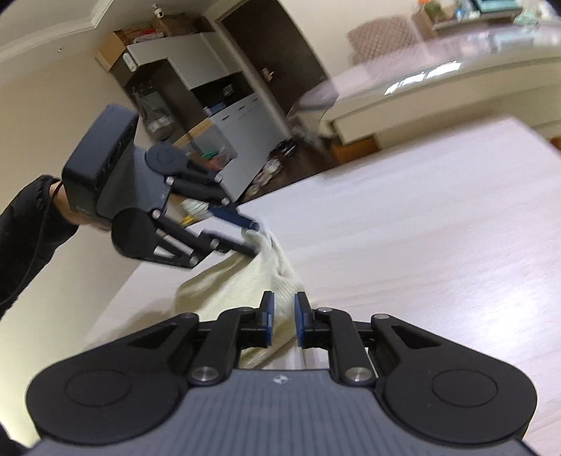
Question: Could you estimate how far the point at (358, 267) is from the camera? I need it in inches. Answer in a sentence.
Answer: The camera is 8.1 in from the point at (358, 267).

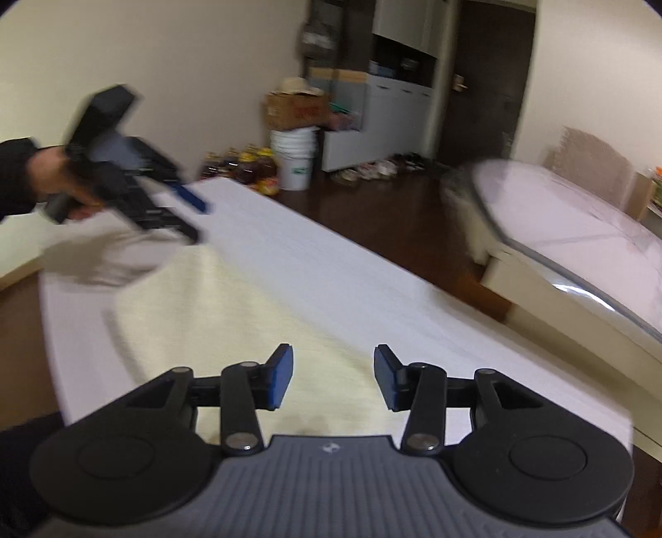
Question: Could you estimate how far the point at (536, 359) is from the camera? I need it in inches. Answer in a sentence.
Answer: The camera is 11.1 in from the point at (536, 359).

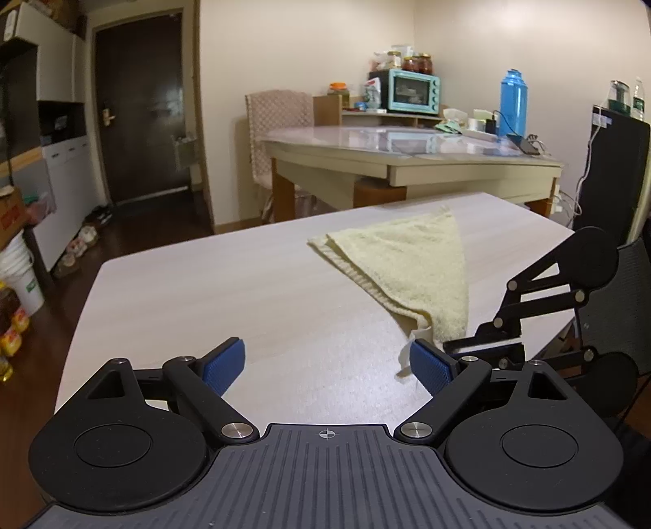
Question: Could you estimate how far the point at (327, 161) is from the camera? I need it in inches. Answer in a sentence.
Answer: The camera is 24.0 in from the point at (327, 161).

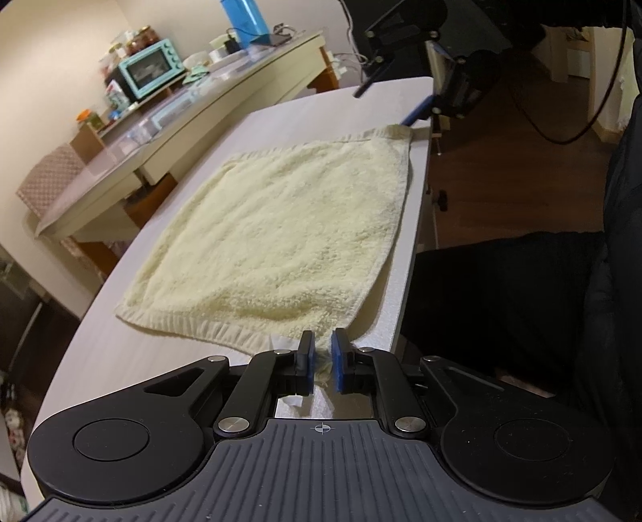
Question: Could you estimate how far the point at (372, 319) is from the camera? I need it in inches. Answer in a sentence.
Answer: The camera is 6.8 in from the point at (372, 319).

